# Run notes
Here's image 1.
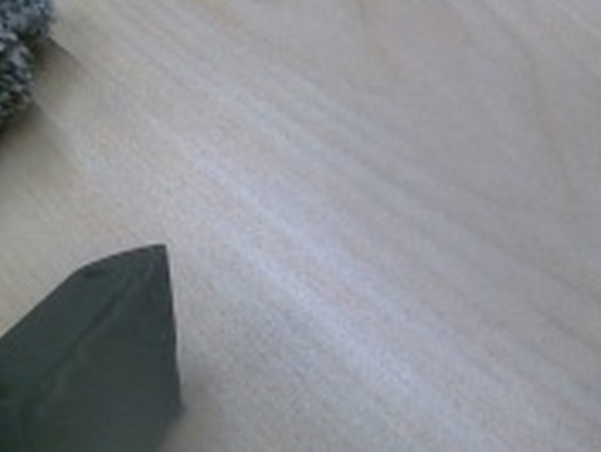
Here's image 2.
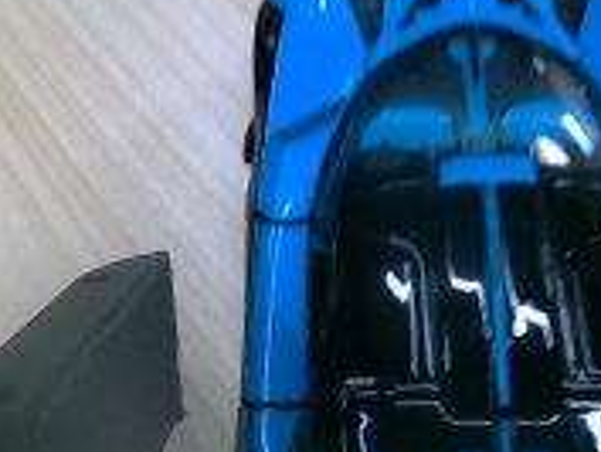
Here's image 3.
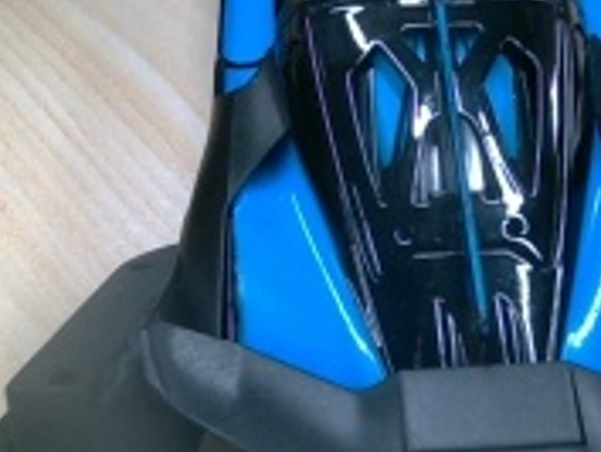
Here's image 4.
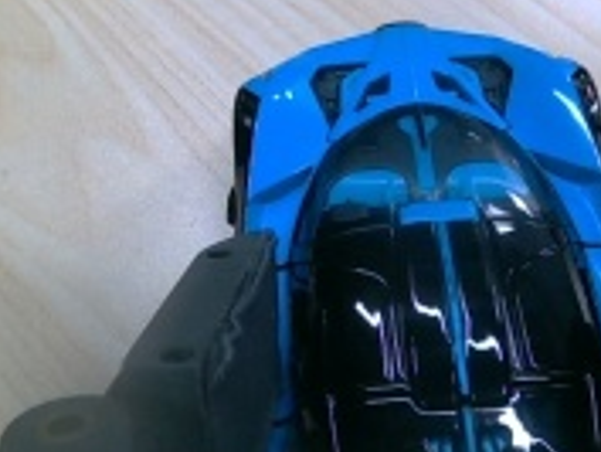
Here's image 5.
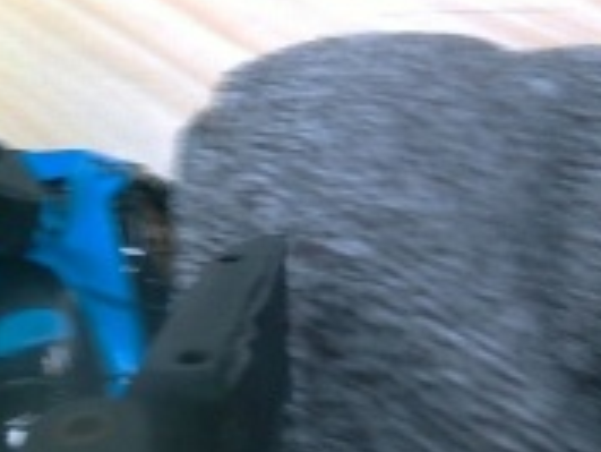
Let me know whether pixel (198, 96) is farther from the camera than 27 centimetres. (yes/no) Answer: No.
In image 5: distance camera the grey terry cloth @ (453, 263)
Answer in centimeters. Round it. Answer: 11 centimetres.
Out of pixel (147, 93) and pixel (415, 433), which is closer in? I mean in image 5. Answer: Pixel (415, 433).
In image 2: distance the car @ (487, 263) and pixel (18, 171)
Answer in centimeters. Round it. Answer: 10 centimetres.
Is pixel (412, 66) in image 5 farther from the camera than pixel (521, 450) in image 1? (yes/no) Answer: Yes.
